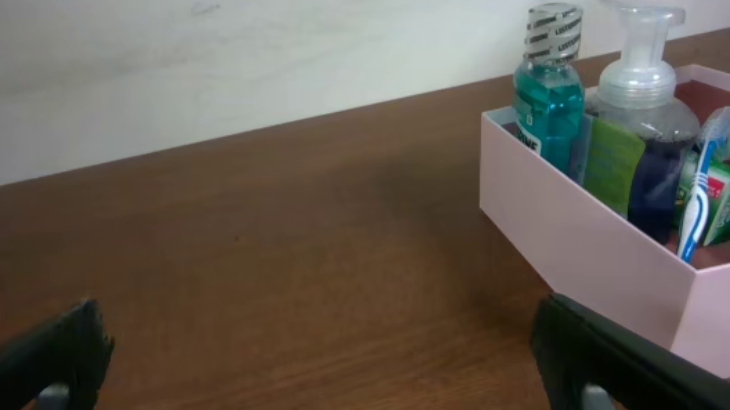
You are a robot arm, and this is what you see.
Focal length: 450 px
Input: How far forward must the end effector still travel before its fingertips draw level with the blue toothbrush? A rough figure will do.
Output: Roughly 22 cm
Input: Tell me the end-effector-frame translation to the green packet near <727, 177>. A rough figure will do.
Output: 27 cm right, then 7 cm down, then 19 cm forward
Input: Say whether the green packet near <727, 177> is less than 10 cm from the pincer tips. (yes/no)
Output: No
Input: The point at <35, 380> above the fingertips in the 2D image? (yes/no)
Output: No
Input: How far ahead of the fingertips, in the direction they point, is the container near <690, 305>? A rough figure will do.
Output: Roughly 8 cm
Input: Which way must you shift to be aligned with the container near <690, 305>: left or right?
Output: Right
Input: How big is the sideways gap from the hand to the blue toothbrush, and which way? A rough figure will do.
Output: 28 cm right
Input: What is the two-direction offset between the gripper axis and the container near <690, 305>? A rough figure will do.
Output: 16 cm right, then 7 cm down
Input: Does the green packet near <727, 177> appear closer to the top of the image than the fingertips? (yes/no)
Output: Yes
